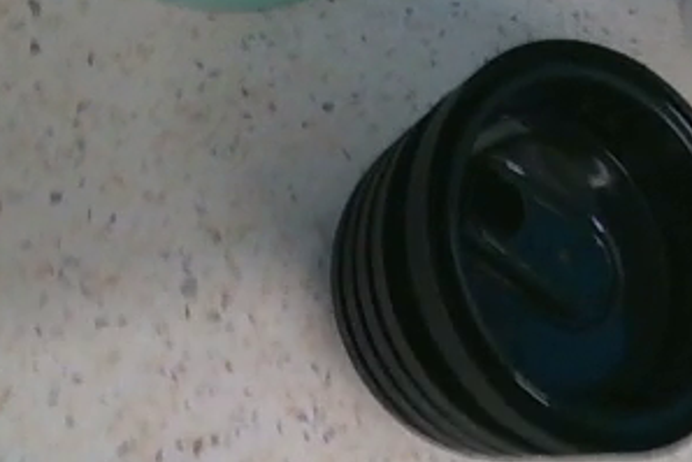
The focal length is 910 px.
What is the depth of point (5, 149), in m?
0.221
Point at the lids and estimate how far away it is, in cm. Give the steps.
Pixel: (549, 247)
Edge pixels: (544, 40), (544, 458)
Span in the image = 458 - 40 = 418 px
Actual span: about 8.7 cm
Depth = focal length * actual span / span in the image = 910 * 8.7 / 418 = 18.9 cm
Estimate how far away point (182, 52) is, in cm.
24.3
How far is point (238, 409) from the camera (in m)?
0.222
